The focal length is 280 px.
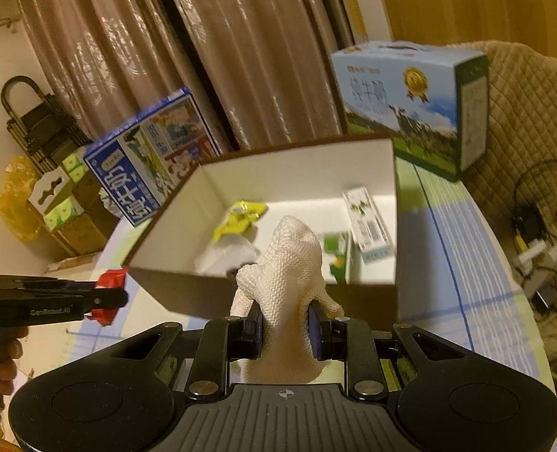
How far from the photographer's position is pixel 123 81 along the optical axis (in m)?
1.374

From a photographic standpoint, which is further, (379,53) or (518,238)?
(518,238)

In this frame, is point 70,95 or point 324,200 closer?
point 324,200

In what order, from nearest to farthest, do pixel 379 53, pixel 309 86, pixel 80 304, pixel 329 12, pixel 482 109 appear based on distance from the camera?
pixel 80 304, pixel 482 109, pixel 379 53, pixel 329 12, pixel 309 86

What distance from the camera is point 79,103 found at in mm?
1454

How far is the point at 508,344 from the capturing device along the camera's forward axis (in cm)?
20.9

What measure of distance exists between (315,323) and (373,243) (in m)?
0.264

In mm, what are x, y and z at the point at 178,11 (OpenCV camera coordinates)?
(-531, -1137, 1096)

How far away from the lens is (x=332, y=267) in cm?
33.5

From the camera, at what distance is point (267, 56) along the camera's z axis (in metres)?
1.240

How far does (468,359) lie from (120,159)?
2.151 ft

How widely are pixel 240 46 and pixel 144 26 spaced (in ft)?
1.802

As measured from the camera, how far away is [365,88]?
0.462m

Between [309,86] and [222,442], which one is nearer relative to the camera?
[222,442]

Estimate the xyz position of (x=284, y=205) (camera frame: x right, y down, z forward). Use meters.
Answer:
(0.010, -0.038, 0.507)

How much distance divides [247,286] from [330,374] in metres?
0.185

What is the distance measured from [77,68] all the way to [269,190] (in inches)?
69.58

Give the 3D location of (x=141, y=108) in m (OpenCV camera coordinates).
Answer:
(-0.842, -0.727, 1.478)

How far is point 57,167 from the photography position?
1.287 m

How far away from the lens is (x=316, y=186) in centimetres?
46.2

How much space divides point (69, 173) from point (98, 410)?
172.4 centimetres

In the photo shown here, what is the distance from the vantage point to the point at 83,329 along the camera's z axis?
1.472 ft

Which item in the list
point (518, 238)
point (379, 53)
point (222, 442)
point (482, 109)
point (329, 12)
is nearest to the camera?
point (222, 442)
